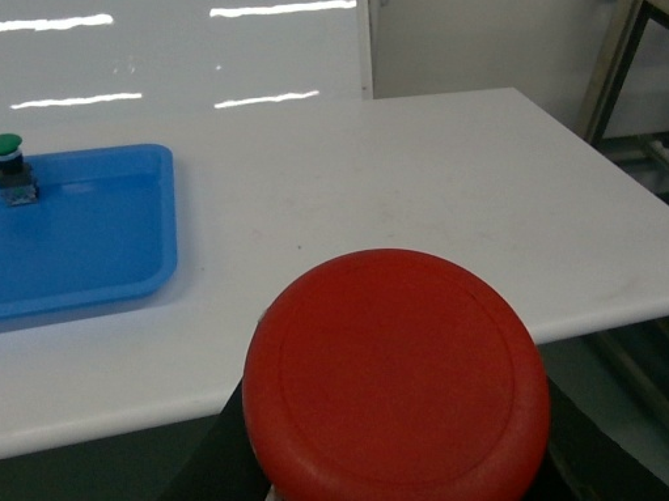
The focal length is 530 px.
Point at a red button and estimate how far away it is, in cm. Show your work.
Pixel: (398, 376)
Edge pixels: (244, 374), (545, 374)
Size in the image = 545 − 244 = 301 px
True size ≈ 3.9 cm
Distance = focal length × true size / size in the image = 530 × 3.9 / 301 = 6.9 cm
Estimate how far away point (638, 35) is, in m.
1.125
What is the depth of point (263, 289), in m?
0.502
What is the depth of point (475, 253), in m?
0.563
